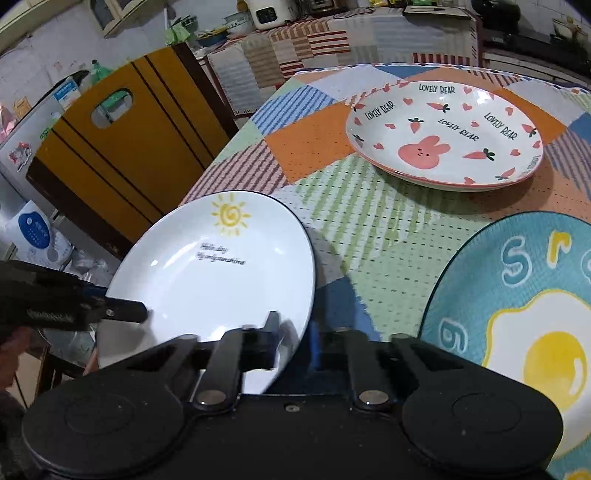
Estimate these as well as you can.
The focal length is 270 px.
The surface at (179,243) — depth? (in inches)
approx. 9.9 inches
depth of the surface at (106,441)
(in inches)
approx. 1.4 inches
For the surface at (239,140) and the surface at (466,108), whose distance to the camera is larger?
the surface at (239,140)
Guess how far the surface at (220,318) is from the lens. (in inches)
approx. 7.4 inches
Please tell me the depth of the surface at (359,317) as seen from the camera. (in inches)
approx. 6.8 inches
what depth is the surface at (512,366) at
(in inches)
approx. 4.3 inches
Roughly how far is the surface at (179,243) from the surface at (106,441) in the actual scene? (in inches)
approx. 9.2 inches
